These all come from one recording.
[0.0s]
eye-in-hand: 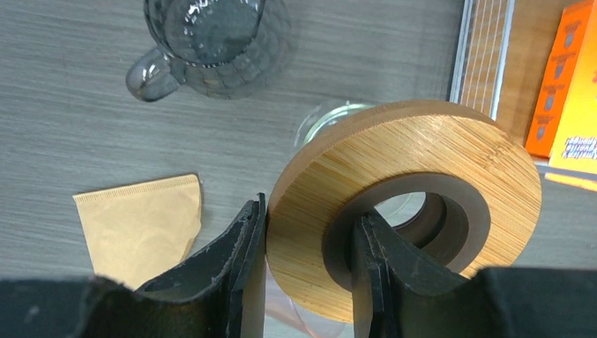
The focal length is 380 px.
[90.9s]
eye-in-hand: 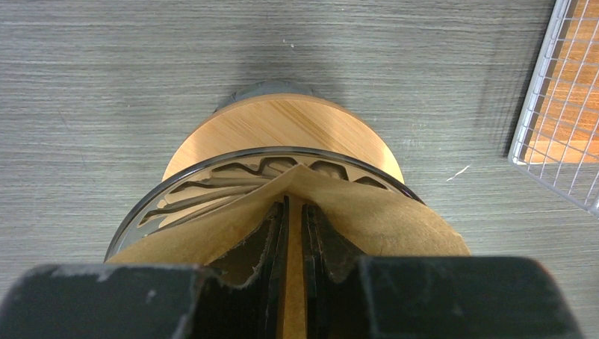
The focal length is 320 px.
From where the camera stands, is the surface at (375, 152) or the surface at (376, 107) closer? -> the surface at (375, 152)
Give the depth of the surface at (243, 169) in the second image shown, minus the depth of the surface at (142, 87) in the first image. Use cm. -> -14.9 cm
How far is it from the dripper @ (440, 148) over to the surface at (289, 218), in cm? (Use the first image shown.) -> approximately 5.3 cm
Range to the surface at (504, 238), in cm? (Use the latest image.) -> approximately 31.2 cm
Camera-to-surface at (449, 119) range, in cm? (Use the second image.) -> approximately 25.3 cm
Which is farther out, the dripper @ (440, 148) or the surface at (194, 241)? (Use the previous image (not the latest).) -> the surface at (194, 241)
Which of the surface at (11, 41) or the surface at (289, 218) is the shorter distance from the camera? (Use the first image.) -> the surface at (289, 218)
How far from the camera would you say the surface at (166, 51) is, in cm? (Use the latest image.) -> approximately 21.8 cm
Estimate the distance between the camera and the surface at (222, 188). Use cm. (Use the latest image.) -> approximately 12.8 cm
